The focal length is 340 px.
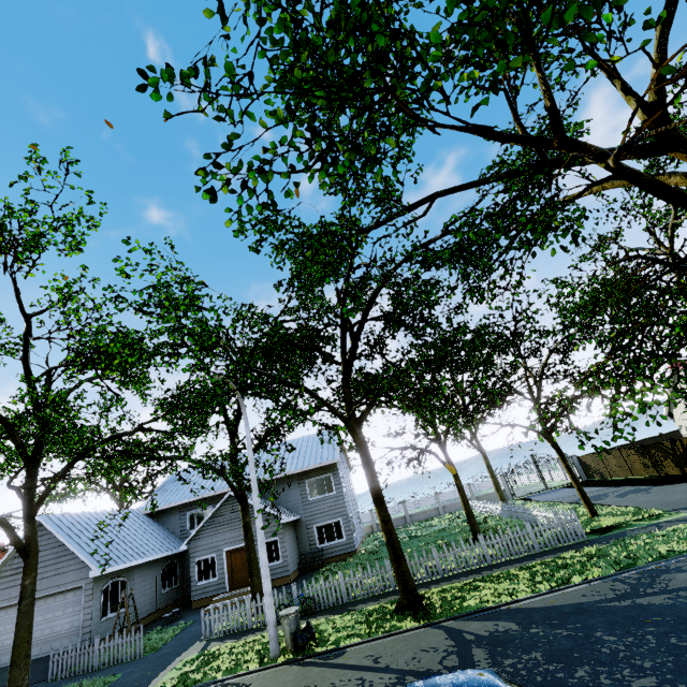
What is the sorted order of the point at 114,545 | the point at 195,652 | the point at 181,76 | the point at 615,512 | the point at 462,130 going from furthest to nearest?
the point at 114,545 > the point at 615,512 > the point at 195,652 > the point at 462,130 > the point at 181,76

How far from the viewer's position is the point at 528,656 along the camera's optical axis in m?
7.07

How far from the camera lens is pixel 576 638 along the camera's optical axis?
23.8 feet

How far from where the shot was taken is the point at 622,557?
425 inches

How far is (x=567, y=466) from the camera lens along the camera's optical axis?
1770 cm

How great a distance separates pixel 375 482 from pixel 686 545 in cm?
972

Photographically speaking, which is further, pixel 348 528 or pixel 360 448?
pixel 348 528

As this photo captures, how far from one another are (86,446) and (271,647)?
11.0 meters

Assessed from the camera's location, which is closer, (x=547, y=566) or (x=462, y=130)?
(x=462, y=130)

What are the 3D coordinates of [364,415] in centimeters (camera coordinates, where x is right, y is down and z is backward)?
(84, 289, -1370)

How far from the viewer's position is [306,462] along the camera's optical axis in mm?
25734

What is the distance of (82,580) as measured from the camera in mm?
16906

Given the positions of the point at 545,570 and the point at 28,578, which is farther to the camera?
the point at 28,578

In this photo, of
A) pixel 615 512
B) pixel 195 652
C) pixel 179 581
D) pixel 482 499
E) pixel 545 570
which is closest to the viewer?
pixel 545 570

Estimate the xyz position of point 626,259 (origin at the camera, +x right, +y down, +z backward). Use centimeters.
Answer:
(428, -128, -520)

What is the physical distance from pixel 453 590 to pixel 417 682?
345 inches

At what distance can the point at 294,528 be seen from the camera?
2378 cm

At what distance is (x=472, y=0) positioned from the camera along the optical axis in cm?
228

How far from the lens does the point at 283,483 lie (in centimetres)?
2522

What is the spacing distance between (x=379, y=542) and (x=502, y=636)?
67.1 ft

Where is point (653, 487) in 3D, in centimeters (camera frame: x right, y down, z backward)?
(1890, 881, -2097)

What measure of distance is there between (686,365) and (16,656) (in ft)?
72.1

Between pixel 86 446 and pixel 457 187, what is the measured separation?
56.7 feet
